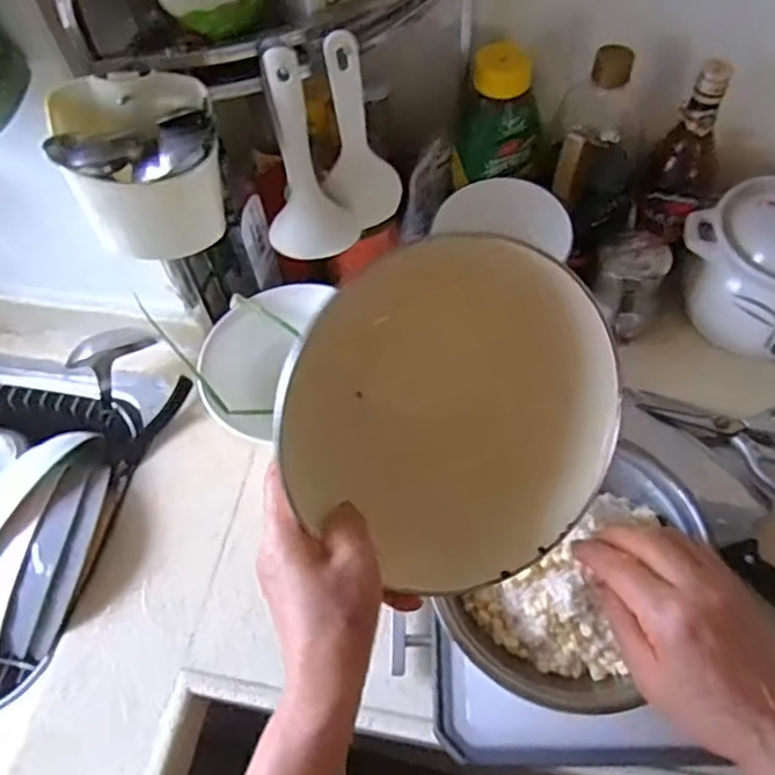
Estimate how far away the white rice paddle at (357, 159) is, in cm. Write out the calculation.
Opposite edges: (324, 39), (382, 224)
Physical size ≈ 15.1 cm
Apparent size = √((382 - 324)² + (224 - 39)²) = 194 px
Focal length ≈ 670 px
Distance from the camera = focal length · physical size / apparent size = 670 · 15.1 / 194 = 52.1 cm
